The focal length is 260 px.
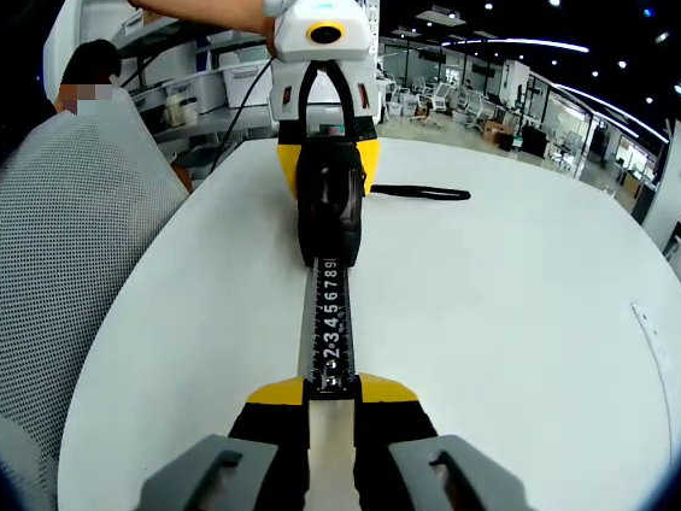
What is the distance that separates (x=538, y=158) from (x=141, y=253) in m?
5.655

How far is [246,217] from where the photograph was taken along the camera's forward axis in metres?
0.250

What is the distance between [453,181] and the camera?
1.117ft

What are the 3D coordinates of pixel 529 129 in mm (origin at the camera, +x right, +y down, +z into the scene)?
(3703, -2451, 3496)

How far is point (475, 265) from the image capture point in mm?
206

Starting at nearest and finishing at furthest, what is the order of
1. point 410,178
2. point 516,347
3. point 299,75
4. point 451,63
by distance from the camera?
point 516,347 < point 299,75 < point 410,178 < point 451,63

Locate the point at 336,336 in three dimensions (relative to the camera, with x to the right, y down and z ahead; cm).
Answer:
(-0.2, 4.4, 13.3)

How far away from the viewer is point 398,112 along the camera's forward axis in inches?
164.18

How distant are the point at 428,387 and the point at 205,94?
1.410 metres

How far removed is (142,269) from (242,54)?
1.303 metres

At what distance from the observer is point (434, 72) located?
14.388 ft

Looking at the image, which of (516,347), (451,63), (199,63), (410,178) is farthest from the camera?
(451,63)

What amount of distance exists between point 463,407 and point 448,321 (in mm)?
63

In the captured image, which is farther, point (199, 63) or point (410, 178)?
point (199, 63)

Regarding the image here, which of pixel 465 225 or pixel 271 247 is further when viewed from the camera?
pixel 465 225

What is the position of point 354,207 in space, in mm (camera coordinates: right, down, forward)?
(10, -32, 170)

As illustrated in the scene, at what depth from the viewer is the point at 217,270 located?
0.629 ft

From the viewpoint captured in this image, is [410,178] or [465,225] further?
[410,178]

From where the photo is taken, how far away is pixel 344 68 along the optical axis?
0.181 meters

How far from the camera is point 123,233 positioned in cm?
20.0

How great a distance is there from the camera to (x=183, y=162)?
1.192 metres

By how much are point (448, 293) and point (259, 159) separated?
34.2 cm

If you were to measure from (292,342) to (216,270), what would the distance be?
0.094 metres
